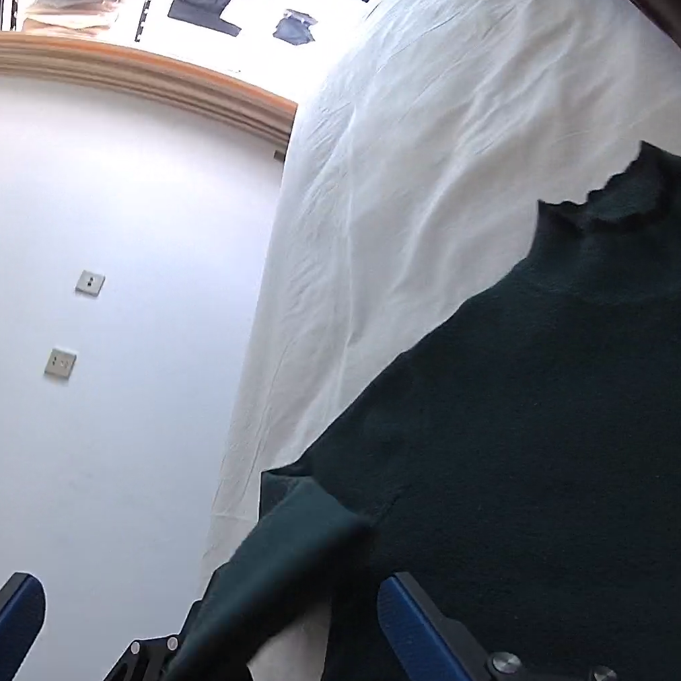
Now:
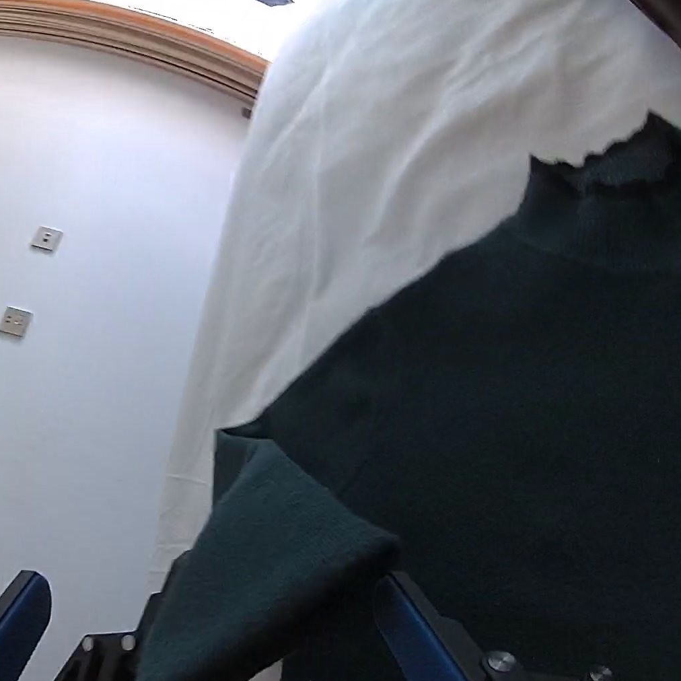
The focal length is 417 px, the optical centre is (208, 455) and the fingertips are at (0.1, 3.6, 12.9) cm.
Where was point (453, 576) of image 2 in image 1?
[474, 594]
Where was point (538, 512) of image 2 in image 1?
[549, 531]
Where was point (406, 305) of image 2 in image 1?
[432, 350]
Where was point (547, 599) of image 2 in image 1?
[557, 609]
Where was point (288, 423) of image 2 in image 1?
[328, 463]
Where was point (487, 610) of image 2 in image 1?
[507, 623]
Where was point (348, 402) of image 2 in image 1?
[382, 441]
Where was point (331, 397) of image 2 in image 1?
[367, 438]
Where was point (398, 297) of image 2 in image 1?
[425, 343]
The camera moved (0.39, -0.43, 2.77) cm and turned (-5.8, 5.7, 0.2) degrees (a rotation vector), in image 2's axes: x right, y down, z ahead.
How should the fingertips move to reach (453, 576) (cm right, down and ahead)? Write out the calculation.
In image 1: (474, 594)
Lens distortion: too large to triangulate
Depth ~ 17.0 cm
Right of the camera ~ 11.8 cm
Down from the camera ~ 5.9 cm
Offset = (right, down, depth) - fingertips = (11.8, 5.9, 17.0) - (0.1, 3.6, 12.9) = (11.7, 2.3, 4.1) cm
Between the fingers? no
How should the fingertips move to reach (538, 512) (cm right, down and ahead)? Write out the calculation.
In image 1: (549, 531)
Lens distortion: too large to triangulate
Depth ~ 13.7 cm
Right of the camera ~ 14.3 cm
Down from the camera ~ 2.5 cm
Offset = (right, down, depth) - fingertips = (14.3, 2.5, 13.7) - (0.1, 3.6, 12.9) = (14.2, -1.1, 0.8) cm
Between the fingers? no
